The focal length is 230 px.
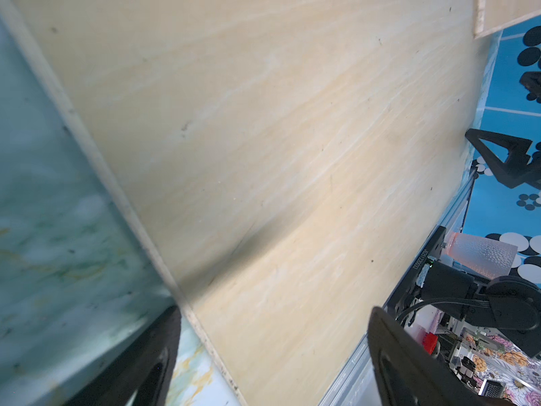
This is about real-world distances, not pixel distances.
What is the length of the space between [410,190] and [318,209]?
0.162 m

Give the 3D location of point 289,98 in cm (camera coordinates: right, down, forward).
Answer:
(0.8, -4.3, 9.6)

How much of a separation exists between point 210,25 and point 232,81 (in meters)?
0.016

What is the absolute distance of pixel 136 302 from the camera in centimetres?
8.3

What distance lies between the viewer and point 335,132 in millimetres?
124

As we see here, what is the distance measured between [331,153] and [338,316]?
0.143 metres

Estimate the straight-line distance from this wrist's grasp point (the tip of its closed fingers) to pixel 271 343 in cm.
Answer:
5.9

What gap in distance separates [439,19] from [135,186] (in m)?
0.236

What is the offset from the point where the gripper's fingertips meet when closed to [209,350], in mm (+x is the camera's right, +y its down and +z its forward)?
(-29, 21, 16)

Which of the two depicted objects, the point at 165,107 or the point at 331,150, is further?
the point at 331,150

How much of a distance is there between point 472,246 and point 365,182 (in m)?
0.483

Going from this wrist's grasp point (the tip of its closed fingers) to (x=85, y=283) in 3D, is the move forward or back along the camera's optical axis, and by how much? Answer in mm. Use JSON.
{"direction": "back", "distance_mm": 27}

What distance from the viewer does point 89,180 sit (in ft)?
0.207

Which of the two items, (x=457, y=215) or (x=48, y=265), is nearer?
(x=48, y=265)

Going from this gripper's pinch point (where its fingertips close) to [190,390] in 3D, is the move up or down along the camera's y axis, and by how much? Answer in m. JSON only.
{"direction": "down", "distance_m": 0.039}

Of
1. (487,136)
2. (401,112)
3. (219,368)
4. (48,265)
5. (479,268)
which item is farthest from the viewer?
(479,268)

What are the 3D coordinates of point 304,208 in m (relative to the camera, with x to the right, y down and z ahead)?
(0.019, 0.002, 0.127)

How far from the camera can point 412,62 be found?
160mm

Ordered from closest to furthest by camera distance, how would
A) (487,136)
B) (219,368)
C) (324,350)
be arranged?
(219,368), (324,350), (487,136)

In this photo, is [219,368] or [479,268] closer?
[219,368]

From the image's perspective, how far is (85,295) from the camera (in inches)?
2.81

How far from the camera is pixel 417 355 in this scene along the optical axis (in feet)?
0.232

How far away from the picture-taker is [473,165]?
0.513 m

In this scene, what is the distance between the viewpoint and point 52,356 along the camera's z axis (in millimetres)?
71

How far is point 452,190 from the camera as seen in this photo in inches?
16.15

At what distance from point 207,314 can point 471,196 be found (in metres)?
0.681

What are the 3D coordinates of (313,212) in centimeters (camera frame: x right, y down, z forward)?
(2.6, 0.5, 13.4)
